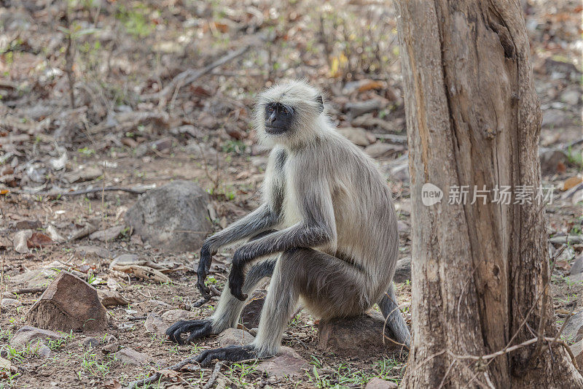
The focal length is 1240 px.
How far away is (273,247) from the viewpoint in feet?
21.6

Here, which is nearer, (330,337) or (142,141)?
(330,337)

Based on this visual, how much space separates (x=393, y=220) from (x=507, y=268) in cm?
199

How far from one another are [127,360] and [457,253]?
6.65ft

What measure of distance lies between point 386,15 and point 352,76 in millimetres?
1859

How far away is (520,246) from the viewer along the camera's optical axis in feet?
16.3

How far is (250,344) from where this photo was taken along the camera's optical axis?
6.61m

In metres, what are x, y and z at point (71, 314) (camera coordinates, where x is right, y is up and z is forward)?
(-1.21, -0.66, 6.79)

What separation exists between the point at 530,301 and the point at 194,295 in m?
3.71

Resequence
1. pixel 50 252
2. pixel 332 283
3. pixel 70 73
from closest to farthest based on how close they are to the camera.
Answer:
pixel 332 283
pixel 50 252
pixel 70 73

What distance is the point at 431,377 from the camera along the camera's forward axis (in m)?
4.95

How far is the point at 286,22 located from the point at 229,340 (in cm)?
1337

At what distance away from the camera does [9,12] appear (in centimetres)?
1909

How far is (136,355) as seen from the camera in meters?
6.19

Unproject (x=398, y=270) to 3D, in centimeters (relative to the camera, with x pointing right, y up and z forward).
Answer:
(77, -54, 886)

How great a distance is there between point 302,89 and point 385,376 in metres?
2.25

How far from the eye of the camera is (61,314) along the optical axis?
22.3ft

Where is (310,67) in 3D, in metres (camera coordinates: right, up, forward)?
(0.26, 1.79, 17.48)

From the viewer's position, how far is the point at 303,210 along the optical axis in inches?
262

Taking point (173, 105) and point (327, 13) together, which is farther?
point (327, 13)

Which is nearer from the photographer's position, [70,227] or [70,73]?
[70,227]

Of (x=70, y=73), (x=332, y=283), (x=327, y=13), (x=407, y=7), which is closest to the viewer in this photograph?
(x=407, y=7)

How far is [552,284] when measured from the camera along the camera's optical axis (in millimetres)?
8562
